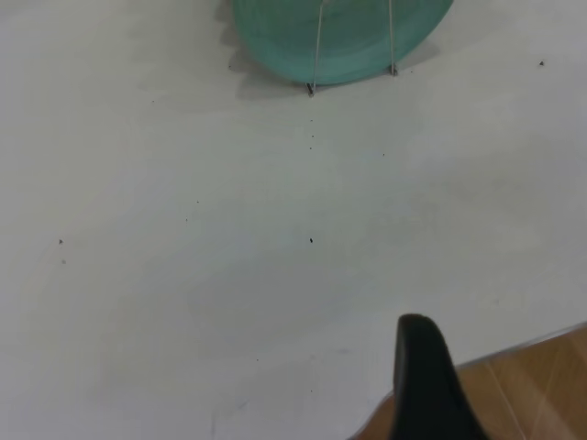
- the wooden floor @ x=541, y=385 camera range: 16.6 inches
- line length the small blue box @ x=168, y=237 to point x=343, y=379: no small blue box visible
